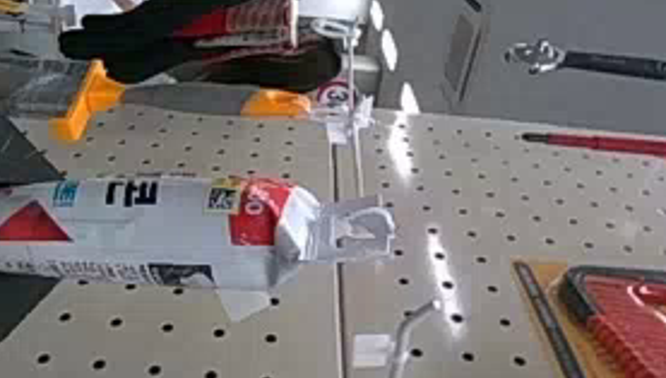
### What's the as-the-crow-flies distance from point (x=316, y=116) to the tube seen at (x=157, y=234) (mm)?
Around 247 mm.

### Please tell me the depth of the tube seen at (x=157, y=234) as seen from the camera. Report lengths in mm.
The depth is 101 mm.

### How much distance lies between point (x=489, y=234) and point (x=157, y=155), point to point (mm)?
About 272 mm, straight-line.

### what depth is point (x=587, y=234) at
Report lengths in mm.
419 mm or so.

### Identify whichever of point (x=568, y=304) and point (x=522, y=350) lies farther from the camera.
That would be point (x=522, y=350).

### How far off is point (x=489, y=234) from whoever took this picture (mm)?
Its depth is about 400 mm.

